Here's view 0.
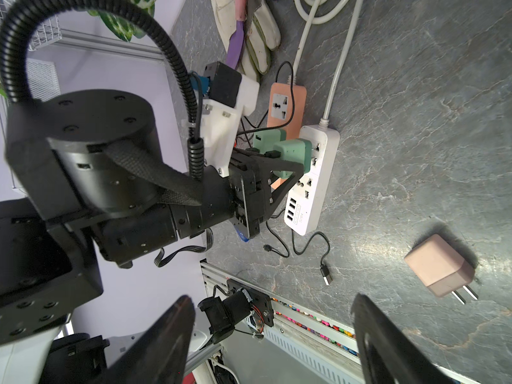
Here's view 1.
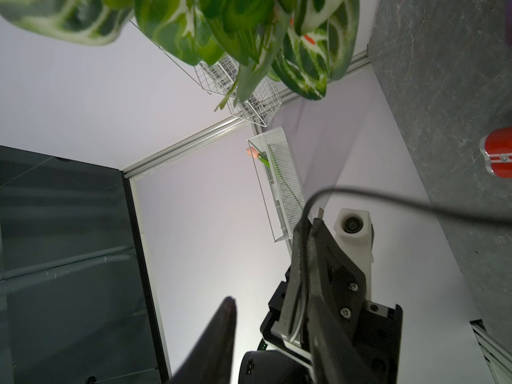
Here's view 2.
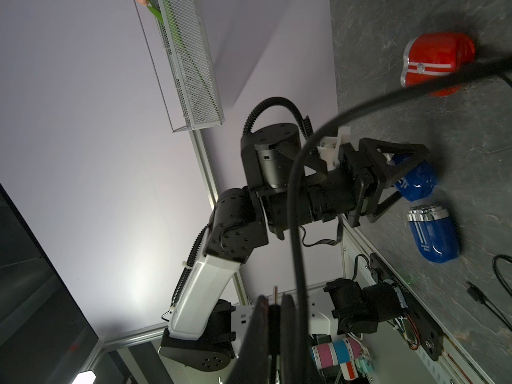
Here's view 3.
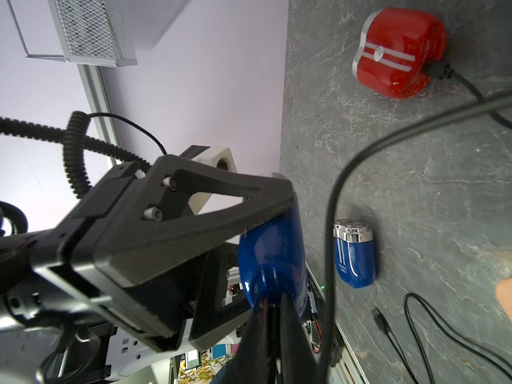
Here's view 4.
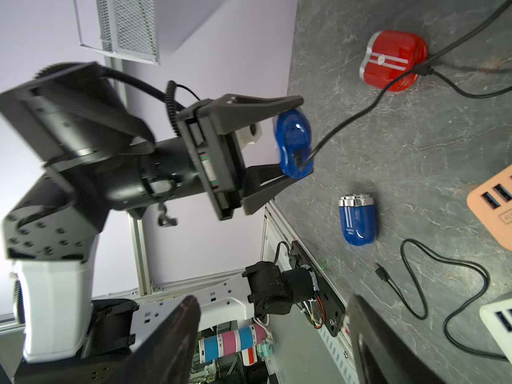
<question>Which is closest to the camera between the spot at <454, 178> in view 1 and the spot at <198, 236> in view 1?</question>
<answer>spot at <454, 178> in view 1</answer>
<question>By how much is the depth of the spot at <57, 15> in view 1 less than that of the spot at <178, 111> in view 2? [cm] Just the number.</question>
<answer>51</answer>
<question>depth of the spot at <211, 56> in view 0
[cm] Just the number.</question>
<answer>52</answer>
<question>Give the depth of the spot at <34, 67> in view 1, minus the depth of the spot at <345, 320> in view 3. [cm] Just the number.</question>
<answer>12</answer>
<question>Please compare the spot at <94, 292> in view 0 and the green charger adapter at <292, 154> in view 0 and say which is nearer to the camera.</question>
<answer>spot at <94, 292> in view 0</answer>
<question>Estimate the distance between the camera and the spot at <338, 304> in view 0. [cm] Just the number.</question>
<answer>35</answer>
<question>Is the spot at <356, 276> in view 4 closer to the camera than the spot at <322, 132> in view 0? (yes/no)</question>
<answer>No</answer>
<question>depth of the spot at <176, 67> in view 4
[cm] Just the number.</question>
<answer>51</answer>
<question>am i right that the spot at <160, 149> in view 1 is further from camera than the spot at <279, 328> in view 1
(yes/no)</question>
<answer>Yes</answer>
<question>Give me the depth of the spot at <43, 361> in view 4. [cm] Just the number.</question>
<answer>23</answer>
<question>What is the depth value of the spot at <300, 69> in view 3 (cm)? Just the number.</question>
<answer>38</answer>
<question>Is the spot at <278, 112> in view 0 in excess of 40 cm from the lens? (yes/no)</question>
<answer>No</answer>
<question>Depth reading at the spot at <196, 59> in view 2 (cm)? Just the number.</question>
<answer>45</answer>
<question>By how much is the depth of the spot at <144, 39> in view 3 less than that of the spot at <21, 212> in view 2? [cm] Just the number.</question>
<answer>24</answer>
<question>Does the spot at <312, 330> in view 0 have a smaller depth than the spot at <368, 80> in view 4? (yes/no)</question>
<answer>No</answer>
